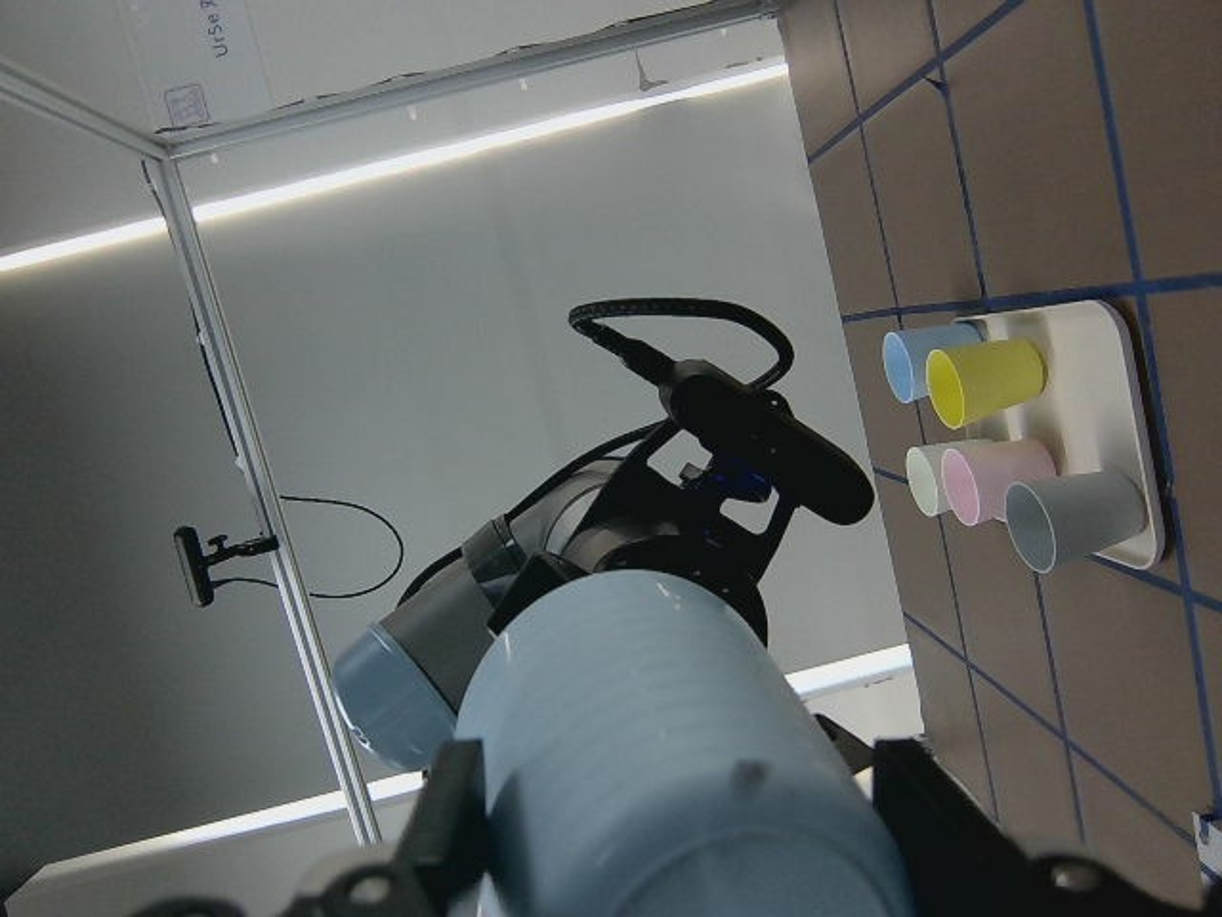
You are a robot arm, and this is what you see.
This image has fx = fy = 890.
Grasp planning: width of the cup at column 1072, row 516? 6.4 centimetres.
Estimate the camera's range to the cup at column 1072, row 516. 69.3 centimetres.
